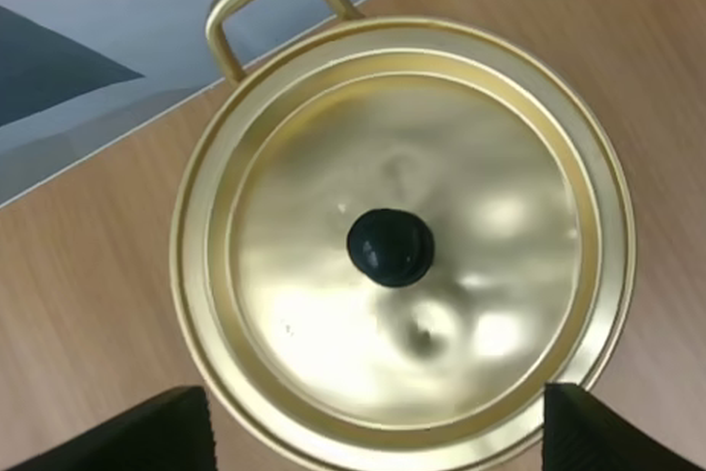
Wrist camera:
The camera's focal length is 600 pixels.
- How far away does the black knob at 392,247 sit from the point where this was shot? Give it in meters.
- 0.188 meters
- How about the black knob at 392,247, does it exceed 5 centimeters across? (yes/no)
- no
